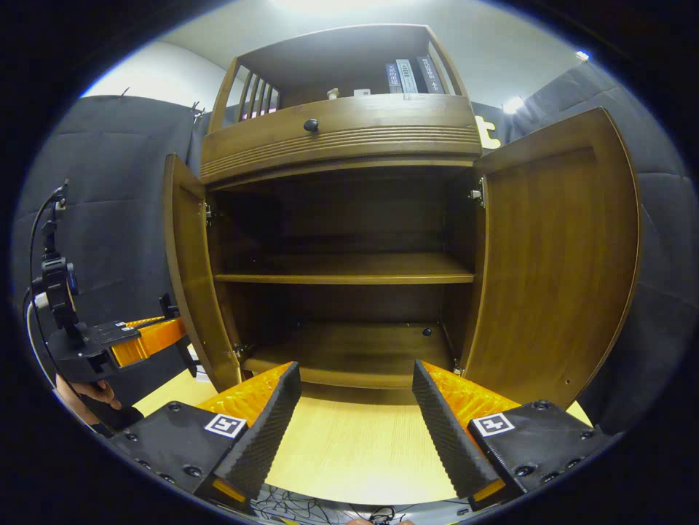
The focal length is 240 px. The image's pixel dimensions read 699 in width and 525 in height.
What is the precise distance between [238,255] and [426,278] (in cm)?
44.5

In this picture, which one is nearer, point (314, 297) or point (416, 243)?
point (416, 243)

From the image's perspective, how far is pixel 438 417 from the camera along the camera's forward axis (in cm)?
8.0

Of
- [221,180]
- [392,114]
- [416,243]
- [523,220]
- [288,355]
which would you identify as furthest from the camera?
[416,243]

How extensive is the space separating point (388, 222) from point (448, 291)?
0.951ft

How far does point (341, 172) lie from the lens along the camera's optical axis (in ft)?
1.318

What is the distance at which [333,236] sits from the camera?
728 millimetres

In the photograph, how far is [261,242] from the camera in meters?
0.642

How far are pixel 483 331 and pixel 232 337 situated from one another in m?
0.550

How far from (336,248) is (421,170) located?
0.410 metres

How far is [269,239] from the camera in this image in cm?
68.7

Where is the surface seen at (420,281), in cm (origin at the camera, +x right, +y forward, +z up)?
(11.6, 36.9, -3.6)

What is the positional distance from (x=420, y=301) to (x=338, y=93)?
0.799 metres

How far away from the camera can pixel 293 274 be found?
43.4 centimetres

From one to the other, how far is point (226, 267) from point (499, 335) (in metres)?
0.562

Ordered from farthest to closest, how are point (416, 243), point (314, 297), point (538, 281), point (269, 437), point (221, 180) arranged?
point (314, 297), point (416, 243), point (221, 180), point (538, 281), point (269, 437)

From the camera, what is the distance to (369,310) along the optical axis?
0.771 m

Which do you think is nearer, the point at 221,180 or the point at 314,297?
the point at 221,180

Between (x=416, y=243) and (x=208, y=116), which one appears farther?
(x=208, y=116)

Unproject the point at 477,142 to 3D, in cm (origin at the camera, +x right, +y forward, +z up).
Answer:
(20.5, 29.0, 22.3)

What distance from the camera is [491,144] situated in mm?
863

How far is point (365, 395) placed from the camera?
0.523 m

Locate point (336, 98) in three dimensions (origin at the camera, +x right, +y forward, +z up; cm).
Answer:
(-2.6, 32.7, 33.9)
